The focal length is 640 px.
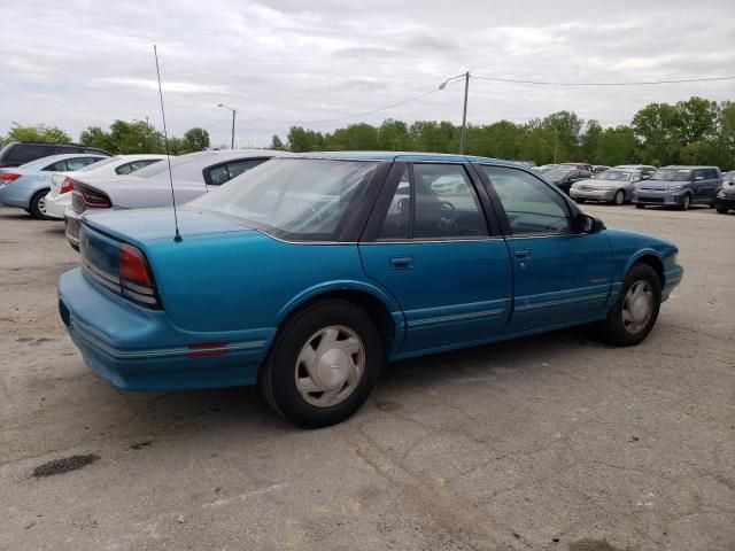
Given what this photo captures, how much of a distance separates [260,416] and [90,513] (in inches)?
44.7

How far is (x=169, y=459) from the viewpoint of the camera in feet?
10.1

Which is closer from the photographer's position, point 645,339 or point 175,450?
point 175,450

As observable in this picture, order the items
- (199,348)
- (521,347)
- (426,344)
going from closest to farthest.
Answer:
(199,348) → (426,344) → (521,347)

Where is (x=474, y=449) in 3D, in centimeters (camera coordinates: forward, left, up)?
(328, -55, -89)

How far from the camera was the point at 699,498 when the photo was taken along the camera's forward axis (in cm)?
288

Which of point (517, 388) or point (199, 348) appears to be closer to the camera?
point (199, 348)

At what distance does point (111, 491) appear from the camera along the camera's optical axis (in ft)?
9.13

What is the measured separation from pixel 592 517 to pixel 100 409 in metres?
2.64

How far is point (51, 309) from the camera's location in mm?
5719

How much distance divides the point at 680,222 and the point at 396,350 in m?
16.5

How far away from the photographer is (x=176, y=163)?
26.1 ft

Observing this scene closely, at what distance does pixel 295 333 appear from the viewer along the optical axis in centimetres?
321

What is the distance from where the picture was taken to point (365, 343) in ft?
11.4

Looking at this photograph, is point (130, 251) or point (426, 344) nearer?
point (130, 251)

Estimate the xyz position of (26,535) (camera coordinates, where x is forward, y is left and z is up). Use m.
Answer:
(2.47, 1.32, -1.00)

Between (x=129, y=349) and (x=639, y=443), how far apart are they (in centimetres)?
264

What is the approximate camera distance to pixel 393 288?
3547 millimetres

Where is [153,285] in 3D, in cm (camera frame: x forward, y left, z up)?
(291, 98, -4)

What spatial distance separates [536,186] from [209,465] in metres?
2.92

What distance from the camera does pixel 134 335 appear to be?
2885 millimetres

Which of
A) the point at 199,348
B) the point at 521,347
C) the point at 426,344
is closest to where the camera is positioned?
the point at 199,348

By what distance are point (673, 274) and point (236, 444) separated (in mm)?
4055
